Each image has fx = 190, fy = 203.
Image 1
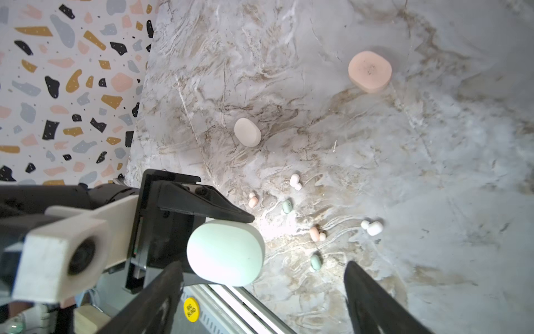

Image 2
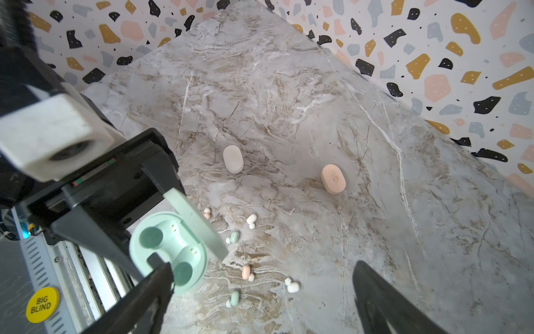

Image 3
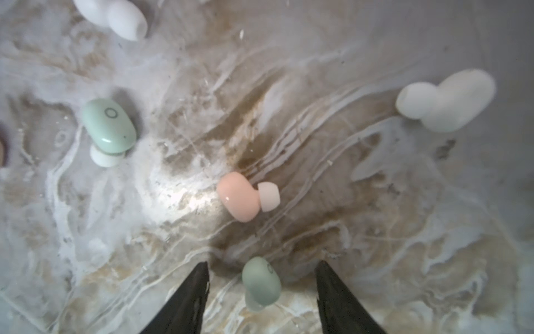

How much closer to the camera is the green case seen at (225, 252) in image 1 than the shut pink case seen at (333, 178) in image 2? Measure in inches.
9.9 inches.

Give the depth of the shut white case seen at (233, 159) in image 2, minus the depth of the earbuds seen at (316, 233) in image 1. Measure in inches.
4.2 inches.

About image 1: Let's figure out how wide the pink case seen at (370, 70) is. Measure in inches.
~2.4 inches.

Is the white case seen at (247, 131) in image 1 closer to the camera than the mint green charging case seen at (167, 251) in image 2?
No.

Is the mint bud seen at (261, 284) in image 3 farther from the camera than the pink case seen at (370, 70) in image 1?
No.

